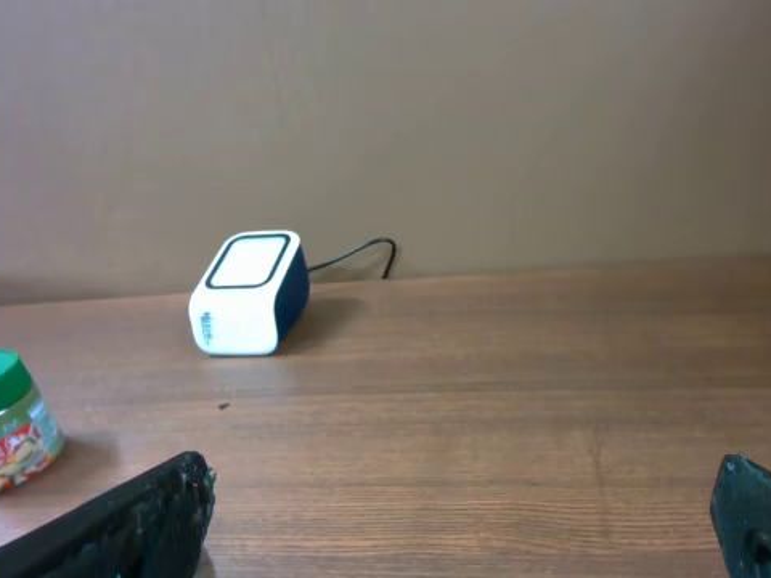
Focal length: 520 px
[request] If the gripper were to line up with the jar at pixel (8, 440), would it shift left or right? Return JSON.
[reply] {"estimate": "left"}
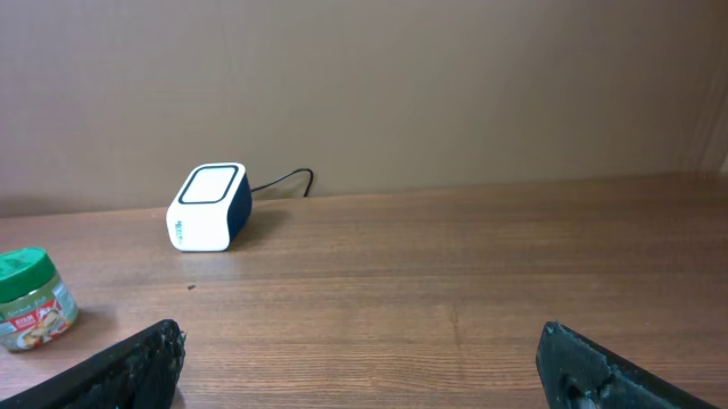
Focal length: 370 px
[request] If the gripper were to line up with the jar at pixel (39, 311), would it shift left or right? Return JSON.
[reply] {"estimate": "left"}
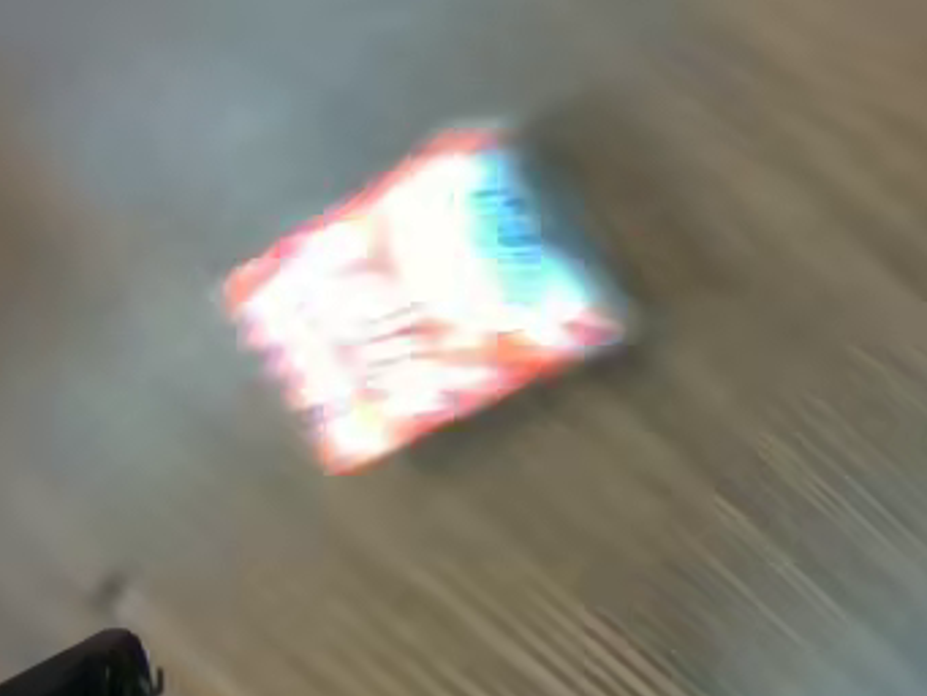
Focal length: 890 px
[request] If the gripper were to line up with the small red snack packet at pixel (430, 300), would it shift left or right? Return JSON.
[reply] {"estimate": "left"}
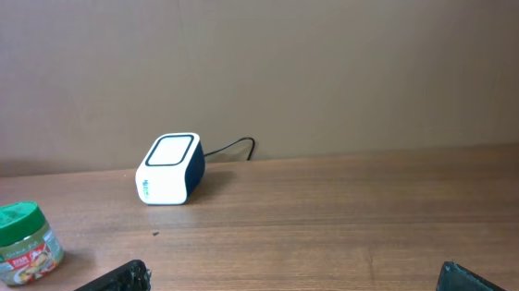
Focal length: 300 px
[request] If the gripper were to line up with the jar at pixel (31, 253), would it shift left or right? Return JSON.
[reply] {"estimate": "left"}
